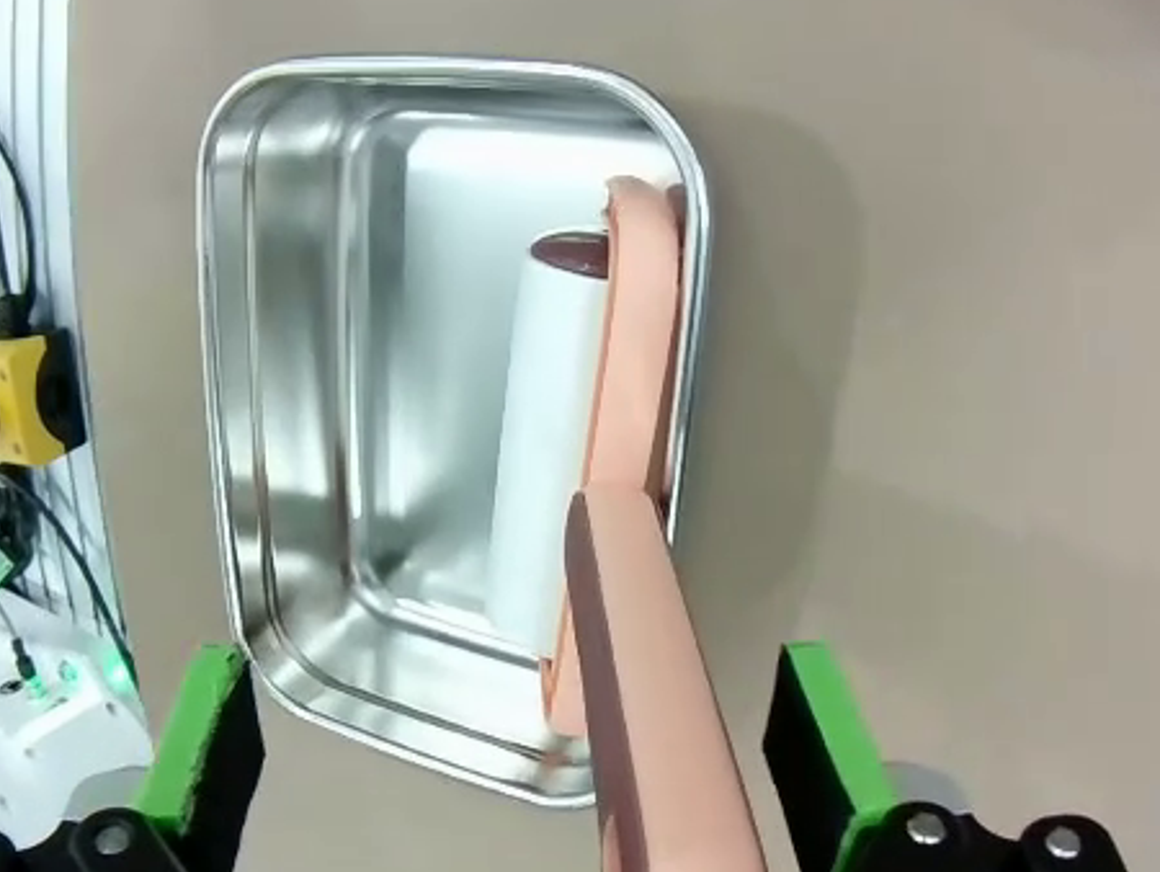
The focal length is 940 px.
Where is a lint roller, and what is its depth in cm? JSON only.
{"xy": [563, 282], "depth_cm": 19.9}
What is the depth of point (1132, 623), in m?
0.21
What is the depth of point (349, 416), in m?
0.29
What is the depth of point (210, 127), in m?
0.21
